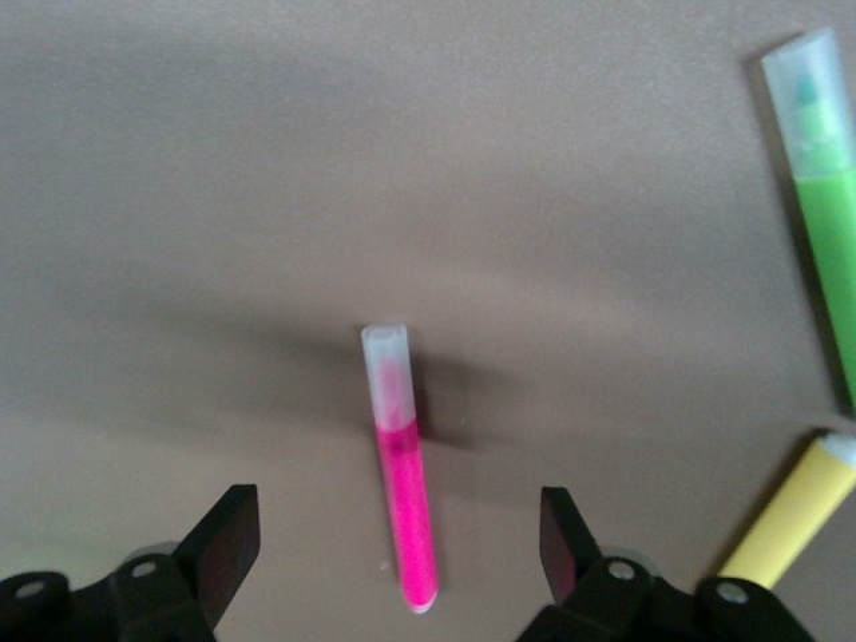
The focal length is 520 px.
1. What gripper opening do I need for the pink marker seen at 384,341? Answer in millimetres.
15 mm
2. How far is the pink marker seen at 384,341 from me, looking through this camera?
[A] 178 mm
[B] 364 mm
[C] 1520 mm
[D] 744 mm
[A] 178 mm
